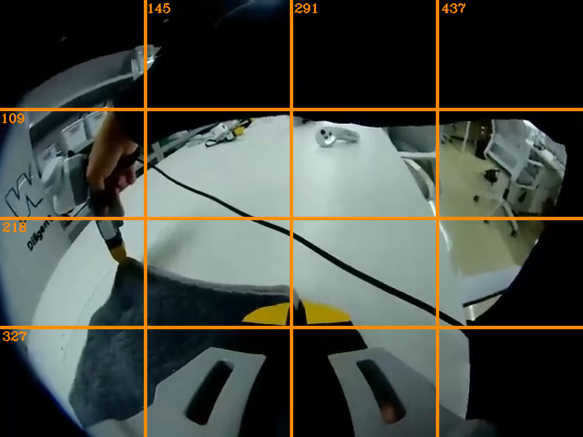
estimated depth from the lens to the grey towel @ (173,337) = 15 centimeters
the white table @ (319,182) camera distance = 37 centimeters
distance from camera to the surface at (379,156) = 43 centimeters
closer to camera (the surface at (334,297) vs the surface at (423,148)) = the surface at (334,297)
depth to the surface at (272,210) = 32 centimeters
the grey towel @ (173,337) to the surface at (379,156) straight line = 53 centimeters
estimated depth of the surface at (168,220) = 36 centimeters
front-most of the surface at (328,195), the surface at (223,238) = the surface at (223,238)
